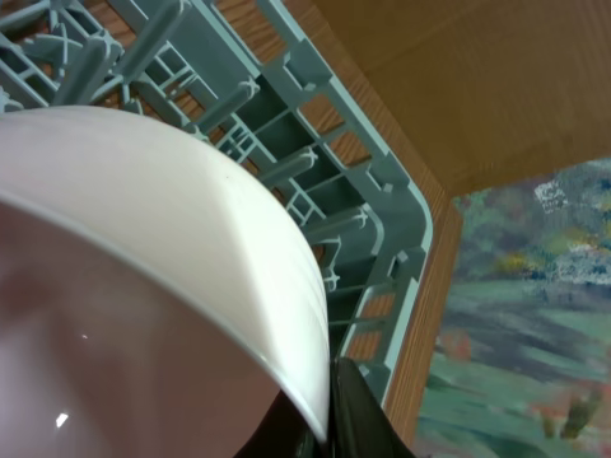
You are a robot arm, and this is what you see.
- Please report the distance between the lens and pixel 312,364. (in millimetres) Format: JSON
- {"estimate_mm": 75}
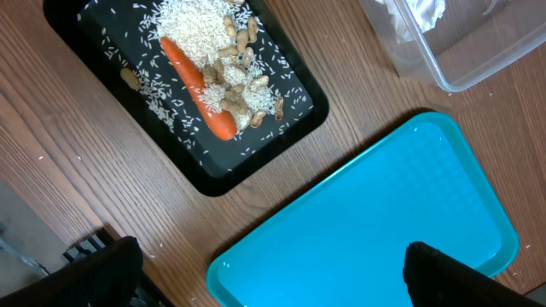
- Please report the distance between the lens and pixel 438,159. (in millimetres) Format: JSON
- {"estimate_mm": 387}
